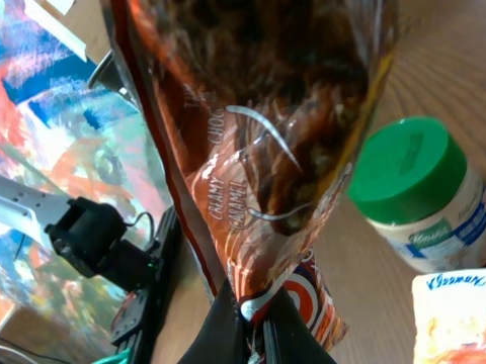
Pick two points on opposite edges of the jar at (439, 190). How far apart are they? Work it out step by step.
Actual size ≈ 6.0 cm
Endpoints: (381, 234), (471, 167)
Apparent size = √((471 - 381)² + (234 - 167)²) = 112 px
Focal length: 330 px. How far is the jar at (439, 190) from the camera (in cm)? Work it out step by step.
Depth = focal length · actual size / apparent size = 330 · 6.0 / 112 = 17.7 cm
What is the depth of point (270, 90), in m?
0.062
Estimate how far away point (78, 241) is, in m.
0.419
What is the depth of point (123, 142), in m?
0.992
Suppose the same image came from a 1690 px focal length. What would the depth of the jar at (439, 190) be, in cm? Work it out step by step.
Depth = focal length · actual size / apparent size = 1690 · 6.0 / 112 = 90.5 cm
